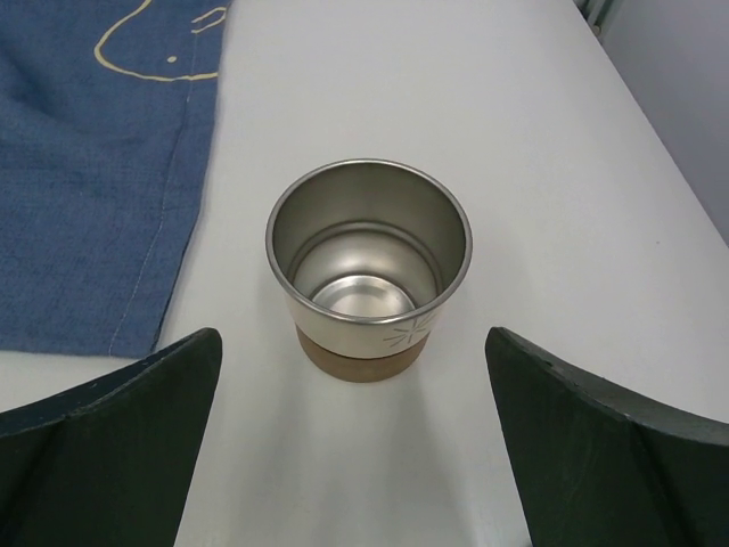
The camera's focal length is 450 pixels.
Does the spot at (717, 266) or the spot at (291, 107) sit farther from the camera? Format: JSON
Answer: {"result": "spot at (291, 107)"}
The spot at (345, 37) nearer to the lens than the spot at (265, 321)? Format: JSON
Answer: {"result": false}
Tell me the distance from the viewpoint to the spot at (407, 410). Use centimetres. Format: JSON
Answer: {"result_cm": 21.5}
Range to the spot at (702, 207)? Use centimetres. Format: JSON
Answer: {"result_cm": 29.6}
